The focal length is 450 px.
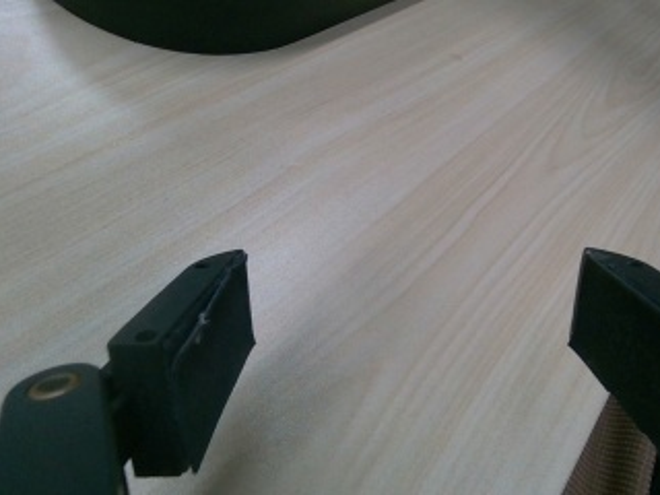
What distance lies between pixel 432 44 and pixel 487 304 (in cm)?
15.5

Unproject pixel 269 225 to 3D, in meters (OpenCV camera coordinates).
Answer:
(-0.022, -0.008, 0.166)

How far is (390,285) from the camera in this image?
165mm

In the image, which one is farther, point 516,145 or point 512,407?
point 516,145

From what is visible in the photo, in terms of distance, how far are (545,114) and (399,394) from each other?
0.590 ft

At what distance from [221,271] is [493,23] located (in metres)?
0.26

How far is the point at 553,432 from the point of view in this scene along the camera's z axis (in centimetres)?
14.9

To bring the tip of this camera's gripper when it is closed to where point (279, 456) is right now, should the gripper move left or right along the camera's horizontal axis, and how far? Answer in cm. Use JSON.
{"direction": "left", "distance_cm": 3.4}

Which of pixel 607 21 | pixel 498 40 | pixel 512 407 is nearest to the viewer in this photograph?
pixel 512 407

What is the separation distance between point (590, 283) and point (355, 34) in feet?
0.63

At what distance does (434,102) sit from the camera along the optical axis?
0.22 m

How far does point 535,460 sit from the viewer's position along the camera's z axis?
5.63 inches

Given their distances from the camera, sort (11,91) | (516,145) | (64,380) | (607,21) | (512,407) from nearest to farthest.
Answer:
(64,380) → (512,407) → (11,91) → (516,145) → (607,21)

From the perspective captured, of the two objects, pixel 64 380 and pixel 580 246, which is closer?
pixel 64 380

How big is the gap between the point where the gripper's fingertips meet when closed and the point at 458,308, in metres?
0.06

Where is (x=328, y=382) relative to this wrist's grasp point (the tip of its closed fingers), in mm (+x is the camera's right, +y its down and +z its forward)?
(-20, 35, 31)

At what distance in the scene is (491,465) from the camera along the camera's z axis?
14.0 cm

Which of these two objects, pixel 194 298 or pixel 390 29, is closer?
pixel 194 298

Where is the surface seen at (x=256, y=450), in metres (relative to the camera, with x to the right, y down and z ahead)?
(-0.021, 0.058, 0.130)

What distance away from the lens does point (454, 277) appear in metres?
0.17

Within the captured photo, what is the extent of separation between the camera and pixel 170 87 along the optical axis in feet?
0.62

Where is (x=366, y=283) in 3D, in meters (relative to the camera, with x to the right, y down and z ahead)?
(0.013, 0.013, 0.163)

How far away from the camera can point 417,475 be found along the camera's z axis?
0.440ft

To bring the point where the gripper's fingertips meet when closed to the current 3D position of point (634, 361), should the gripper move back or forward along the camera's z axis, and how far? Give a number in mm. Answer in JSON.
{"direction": "back", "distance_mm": 38}

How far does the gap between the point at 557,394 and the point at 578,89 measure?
191 mm

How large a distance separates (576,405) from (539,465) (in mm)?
29

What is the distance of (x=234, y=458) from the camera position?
0.419 ft
